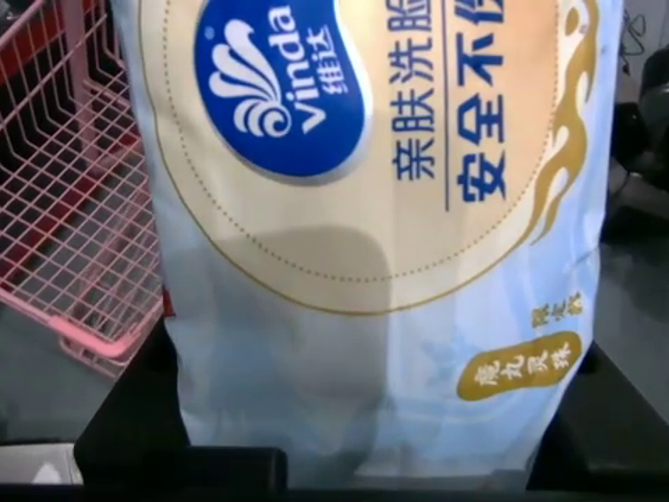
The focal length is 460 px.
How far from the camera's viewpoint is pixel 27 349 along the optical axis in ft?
3.350

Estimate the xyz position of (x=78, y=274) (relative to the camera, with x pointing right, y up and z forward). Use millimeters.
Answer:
(-638, -58, 1103)

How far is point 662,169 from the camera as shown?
4.174ft

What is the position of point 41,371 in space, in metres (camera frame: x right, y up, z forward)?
(-0.681, -0.280, 1.021)

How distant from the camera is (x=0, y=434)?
3.187 feet

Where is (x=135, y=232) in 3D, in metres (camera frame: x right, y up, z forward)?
(-0.520, 0.049, 1.165)

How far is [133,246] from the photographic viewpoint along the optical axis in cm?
114.6

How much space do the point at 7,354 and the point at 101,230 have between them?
354 millimetres

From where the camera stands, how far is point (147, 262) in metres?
1.138

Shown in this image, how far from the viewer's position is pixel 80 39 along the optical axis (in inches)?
24.16

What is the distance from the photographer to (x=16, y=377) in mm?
1003

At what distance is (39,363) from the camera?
40.28 inches

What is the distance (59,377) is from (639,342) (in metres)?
1.479

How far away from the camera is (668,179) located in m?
1.274

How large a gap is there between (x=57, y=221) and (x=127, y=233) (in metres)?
0.166
